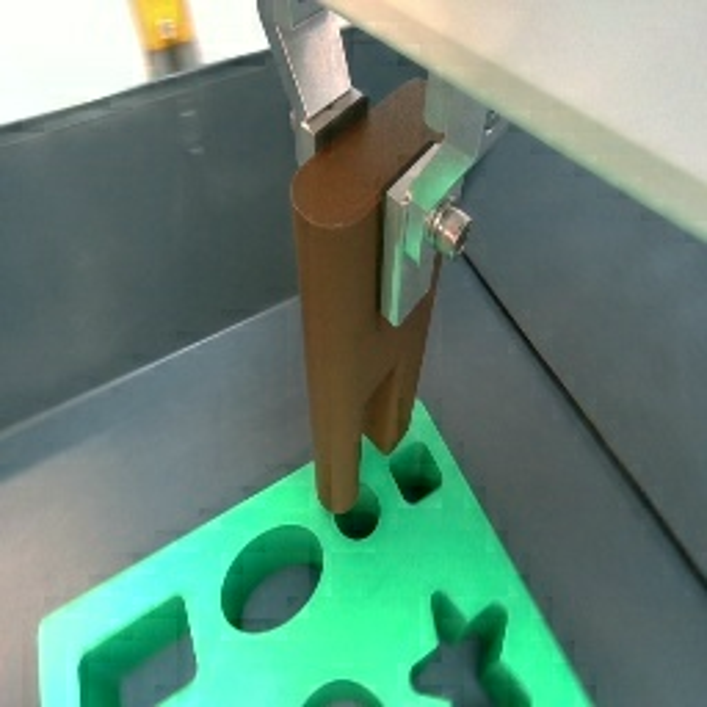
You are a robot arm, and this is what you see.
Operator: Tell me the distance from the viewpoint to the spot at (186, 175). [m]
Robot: 0.307m
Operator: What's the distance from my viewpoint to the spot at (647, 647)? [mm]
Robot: 257mm
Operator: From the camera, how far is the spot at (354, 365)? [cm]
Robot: 14.8cm
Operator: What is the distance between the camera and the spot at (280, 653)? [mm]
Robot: 210mm
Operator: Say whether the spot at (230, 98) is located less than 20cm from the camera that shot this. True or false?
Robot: false
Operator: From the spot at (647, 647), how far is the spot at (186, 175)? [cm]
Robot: 37.7cm
